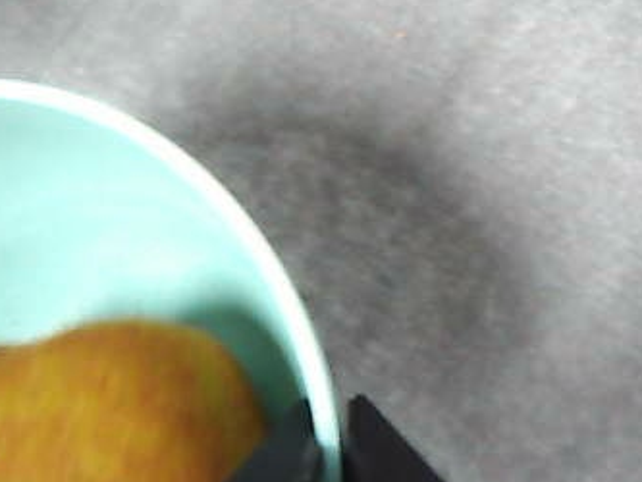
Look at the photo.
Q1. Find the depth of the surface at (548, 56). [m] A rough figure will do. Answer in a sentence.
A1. The camera sees the surface at (548, 56) at a depth of 0.17 m.

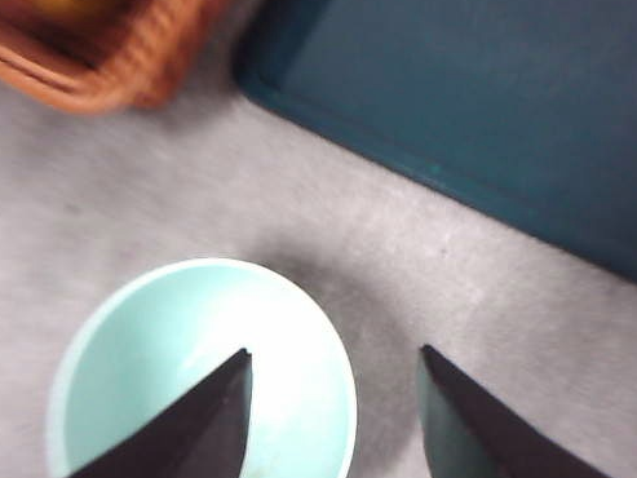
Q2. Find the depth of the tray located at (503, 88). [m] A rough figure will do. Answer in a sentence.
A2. The camera sees the tray located at (503, 88) at a depth of 0.29 m.

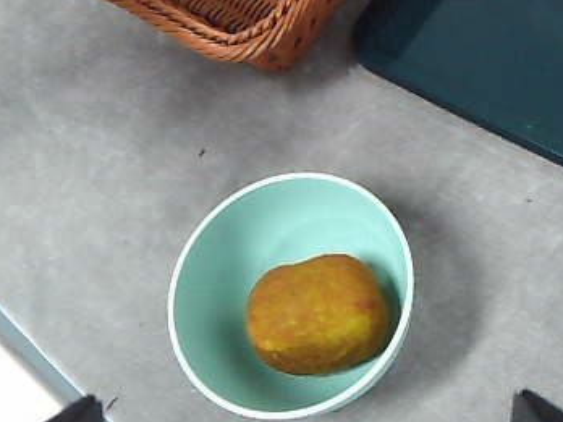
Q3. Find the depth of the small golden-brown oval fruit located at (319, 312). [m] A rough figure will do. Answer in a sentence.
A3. The camera sees the small golden-brown oval fruit located at (319, 312) at a depth of 0.33 m.

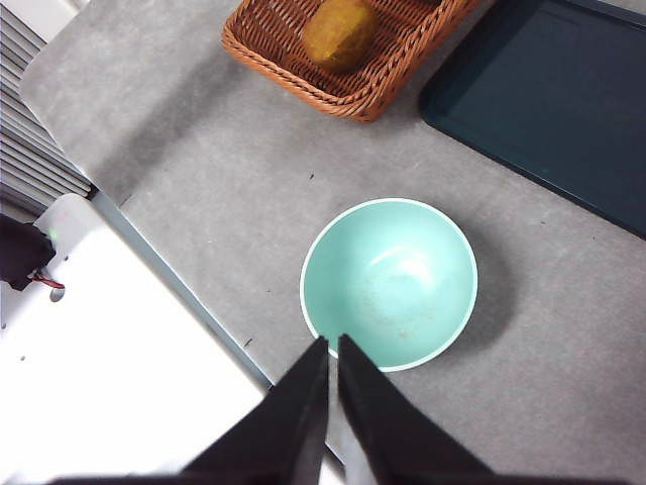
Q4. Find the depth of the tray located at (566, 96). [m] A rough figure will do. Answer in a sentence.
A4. The camera sees the tray located at (566, 96) at a depth of 0.36 m.

